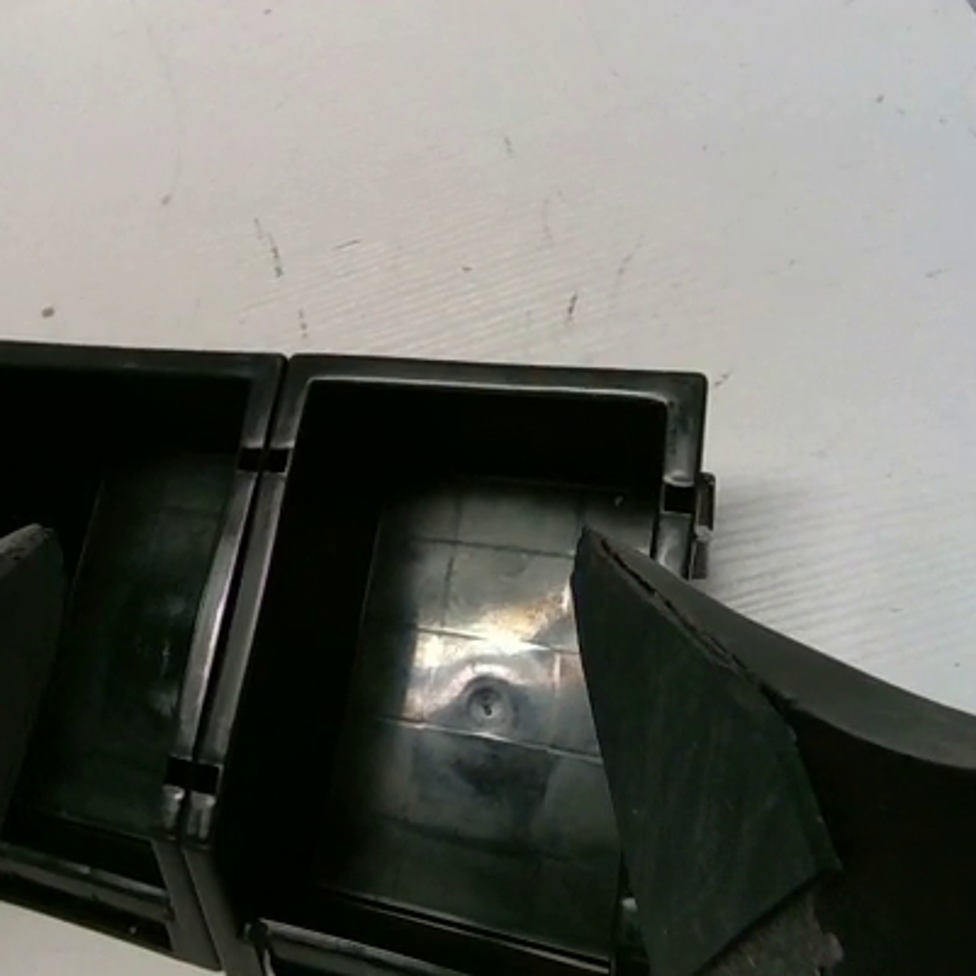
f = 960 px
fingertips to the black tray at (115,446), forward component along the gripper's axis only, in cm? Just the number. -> 16.3
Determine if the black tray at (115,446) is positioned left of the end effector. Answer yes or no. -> yes
